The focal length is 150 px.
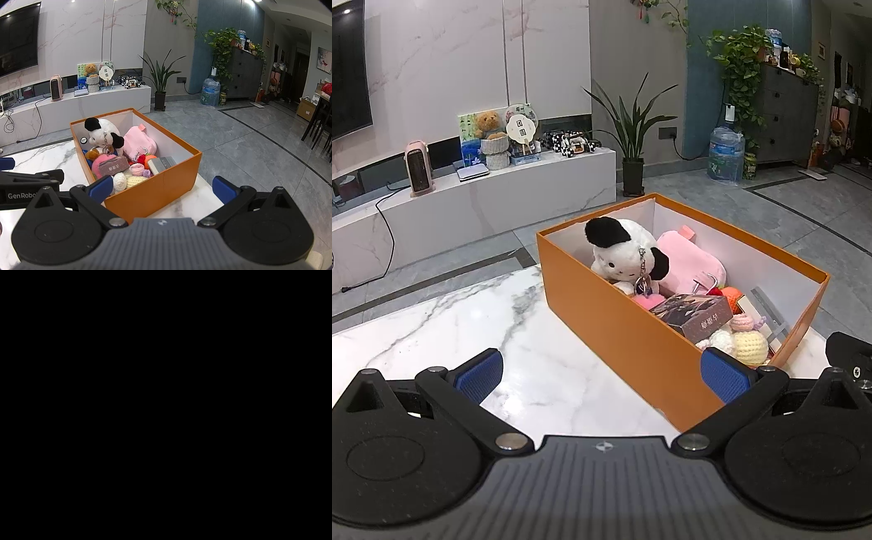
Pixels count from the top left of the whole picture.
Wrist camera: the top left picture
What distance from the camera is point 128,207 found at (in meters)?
0.240

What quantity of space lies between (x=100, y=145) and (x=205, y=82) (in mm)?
2003

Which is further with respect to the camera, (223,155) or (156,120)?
(156,120)

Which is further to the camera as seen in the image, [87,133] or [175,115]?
[175,115]

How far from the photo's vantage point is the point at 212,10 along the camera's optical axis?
1.663 metres

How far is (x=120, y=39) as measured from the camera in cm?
139.6

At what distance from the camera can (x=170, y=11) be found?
4.772ft

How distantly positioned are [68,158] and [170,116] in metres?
1.392

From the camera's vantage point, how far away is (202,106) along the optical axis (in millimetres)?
2120

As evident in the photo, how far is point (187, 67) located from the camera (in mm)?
2031

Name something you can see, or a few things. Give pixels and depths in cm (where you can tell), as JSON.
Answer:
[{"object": "low white TV bench", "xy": [93, 104], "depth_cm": 138.7}, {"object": "small dark card box", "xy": [113, 166], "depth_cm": 27.4}, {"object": "potted plant", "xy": [160, 83], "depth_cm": 172.6}, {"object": "open orange box", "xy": [157, 191], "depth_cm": 27.5}, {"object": "white marble table", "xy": [41, 153], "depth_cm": 42.2}, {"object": "water jug", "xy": [210, 92]}]

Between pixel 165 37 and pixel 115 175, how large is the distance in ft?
6.309

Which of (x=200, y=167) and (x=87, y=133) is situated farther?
(x=200, y=167)

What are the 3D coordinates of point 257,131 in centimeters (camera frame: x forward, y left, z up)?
(164.9, -115.4, 9.9)

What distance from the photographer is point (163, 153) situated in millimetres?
426

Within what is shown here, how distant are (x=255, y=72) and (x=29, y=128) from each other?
11.508 feet

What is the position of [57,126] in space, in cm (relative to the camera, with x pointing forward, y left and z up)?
(127.9, 103.7, 12.9)

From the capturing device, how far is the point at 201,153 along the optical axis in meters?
0.313
